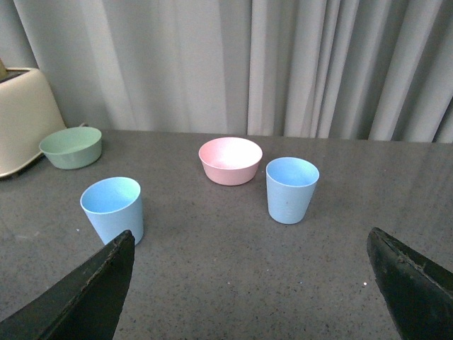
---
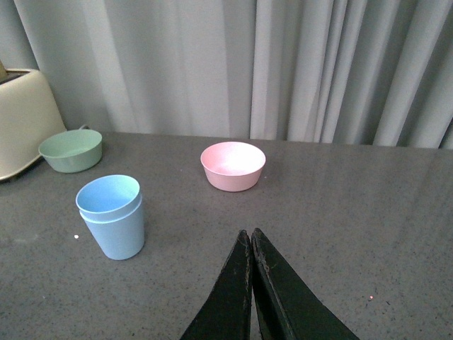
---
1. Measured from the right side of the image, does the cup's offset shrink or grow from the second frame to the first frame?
shrink
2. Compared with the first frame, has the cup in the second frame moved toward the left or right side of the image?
left
